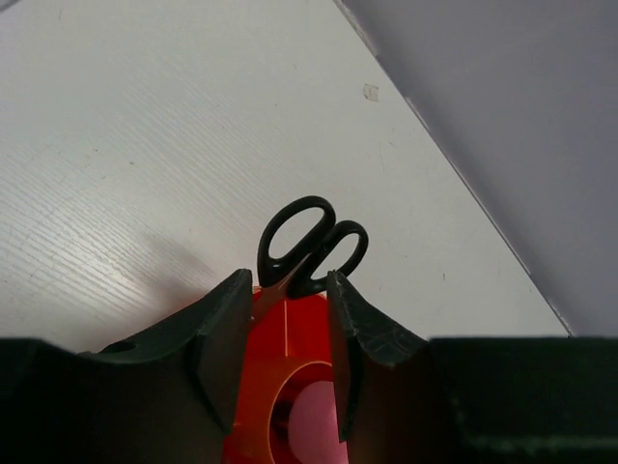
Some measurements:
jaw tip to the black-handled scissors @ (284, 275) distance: 0.056 metres.
